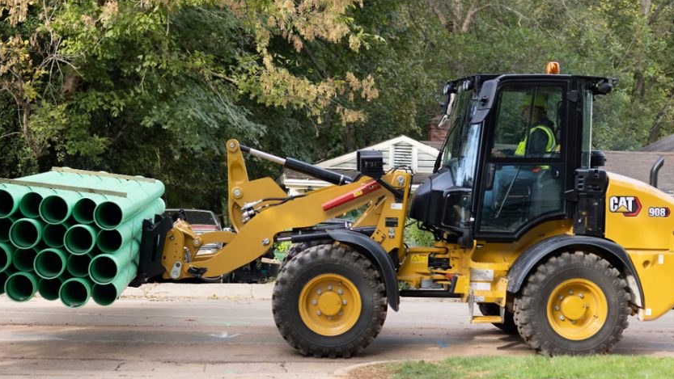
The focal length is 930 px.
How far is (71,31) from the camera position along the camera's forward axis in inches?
728

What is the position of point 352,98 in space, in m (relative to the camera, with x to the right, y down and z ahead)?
(0.39, -2.32, 23.60)

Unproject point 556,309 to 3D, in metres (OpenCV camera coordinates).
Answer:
(2.51, 1.37, 10.66)

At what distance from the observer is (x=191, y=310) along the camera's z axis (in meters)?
15.3

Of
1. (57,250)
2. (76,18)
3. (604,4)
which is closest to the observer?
(57,250)

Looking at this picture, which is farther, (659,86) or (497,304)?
(659,86)

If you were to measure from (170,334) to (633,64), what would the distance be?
119 feet

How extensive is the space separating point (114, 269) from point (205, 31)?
41.6 ft

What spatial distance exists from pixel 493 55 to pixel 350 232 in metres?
26.8

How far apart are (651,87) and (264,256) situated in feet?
137

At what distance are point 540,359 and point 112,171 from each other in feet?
52.8

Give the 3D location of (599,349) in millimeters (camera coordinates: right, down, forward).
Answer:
(2989, 1827, 10601)

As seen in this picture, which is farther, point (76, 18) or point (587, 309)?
point (76, 18)

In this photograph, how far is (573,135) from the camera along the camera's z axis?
1064 centimetres

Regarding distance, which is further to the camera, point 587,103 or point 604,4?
point 604,4

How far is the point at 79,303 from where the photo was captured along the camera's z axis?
9578mm

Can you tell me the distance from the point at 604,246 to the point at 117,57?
12.7 m

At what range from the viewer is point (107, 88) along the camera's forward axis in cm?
2069

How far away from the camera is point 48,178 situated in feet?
33.6

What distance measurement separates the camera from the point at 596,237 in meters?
10.7

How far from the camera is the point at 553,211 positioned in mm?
10745

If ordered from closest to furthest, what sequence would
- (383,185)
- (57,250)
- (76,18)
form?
(57,250) < (383,185) < (76,18)

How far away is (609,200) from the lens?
1075cm
